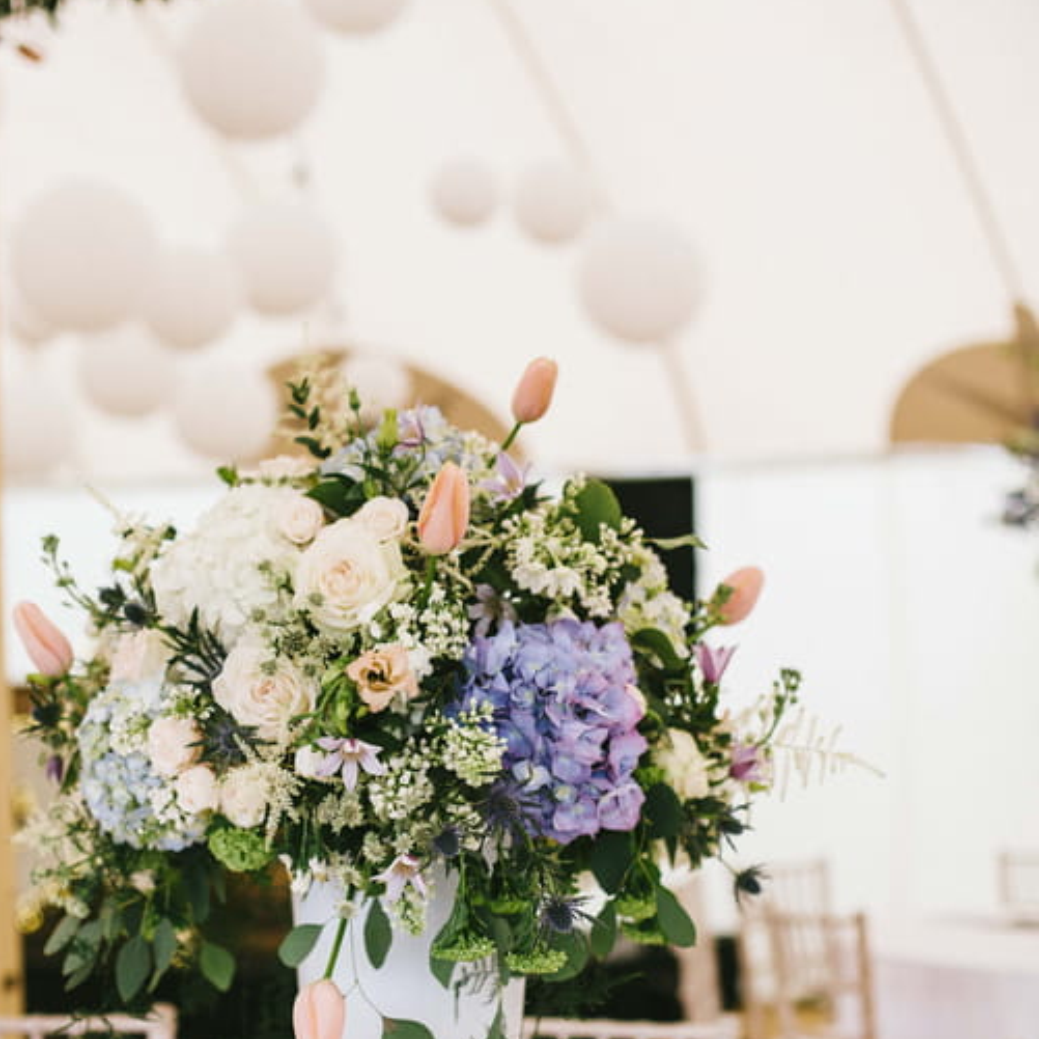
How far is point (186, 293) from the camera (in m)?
5.70
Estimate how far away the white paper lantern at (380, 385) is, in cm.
618.0
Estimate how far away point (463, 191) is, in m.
6.43
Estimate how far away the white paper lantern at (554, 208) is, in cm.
628.9
